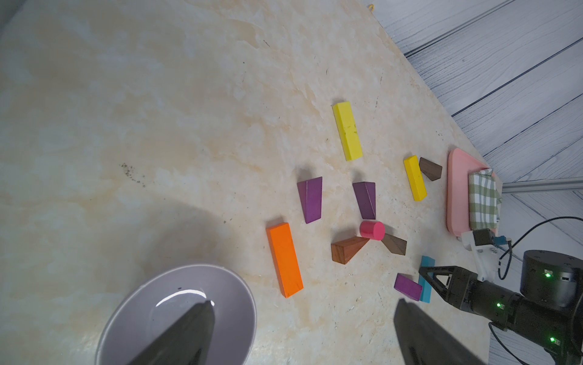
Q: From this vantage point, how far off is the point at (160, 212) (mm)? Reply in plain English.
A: Seen from the camera, the point at (160, 212) lies at a depth of 214 mm.
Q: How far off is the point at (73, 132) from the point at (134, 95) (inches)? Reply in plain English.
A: The direct distance between the point at (134, 95) and the point at (73, 132) works out to 2.3 in.
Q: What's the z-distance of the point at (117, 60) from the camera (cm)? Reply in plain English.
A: Measured from the camera, the point at (117, 60) is 20.2 cm away.
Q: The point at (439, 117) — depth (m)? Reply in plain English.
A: The camera is separated from the point at (439, 117) by 0.529 m.
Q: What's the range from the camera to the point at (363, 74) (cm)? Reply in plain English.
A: The depth of the point at (363, 74) is 38.6 cm.
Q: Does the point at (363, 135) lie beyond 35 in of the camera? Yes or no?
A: No
